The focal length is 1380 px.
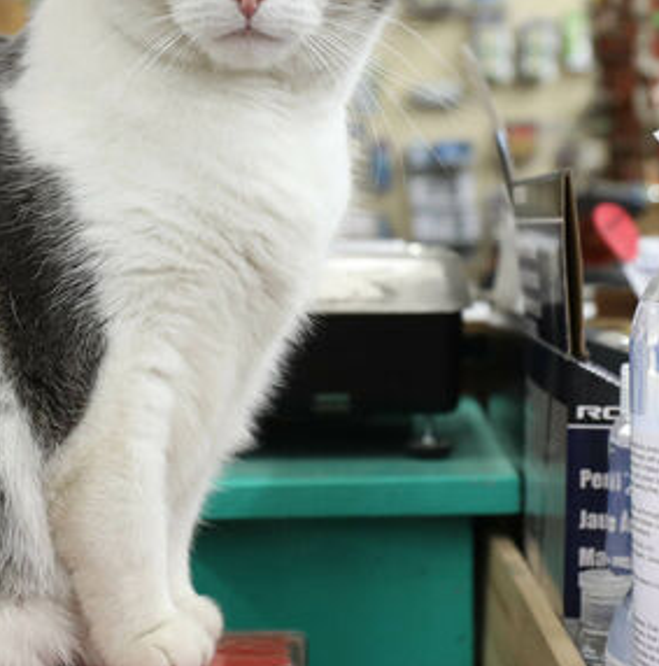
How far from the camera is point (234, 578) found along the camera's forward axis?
110 centimetres

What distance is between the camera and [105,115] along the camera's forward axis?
91cm

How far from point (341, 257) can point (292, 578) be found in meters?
0.28

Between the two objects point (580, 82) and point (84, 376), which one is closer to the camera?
point (84, 376)

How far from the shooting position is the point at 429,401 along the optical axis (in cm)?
115

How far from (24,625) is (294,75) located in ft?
1.35

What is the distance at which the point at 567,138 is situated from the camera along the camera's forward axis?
5.46 meters

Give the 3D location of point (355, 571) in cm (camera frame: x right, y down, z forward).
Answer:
(2, 18, 109)

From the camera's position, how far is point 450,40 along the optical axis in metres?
5.45

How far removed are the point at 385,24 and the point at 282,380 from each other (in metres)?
0.30

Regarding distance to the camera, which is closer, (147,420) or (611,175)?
(147,420)

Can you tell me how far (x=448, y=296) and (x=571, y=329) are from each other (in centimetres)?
26

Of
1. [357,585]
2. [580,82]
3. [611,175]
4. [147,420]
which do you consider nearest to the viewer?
[147,420]

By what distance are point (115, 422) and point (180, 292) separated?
0.31ft

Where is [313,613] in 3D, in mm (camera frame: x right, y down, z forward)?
(-14, 212, 1097)

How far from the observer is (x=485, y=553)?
43.8 inches

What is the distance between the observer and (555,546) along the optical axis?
3.02ft

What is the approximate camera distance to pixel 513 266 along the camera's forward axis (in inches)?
48.1

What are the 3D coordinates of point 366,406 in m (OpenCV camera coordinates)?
(0.03, 0.06, 1.16)

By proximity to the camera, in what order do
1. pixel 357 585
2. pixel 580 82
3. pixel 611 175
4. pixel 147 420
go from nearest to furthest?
pixel 147 420 < pixel 357 585 < pixel 611 175 < pixel 580 82

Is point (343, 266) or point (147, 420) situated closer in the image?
point (147, 420)

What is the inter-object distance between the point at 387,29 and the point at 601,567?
481mm

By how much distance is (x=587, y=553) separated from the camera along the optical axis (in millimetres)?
871
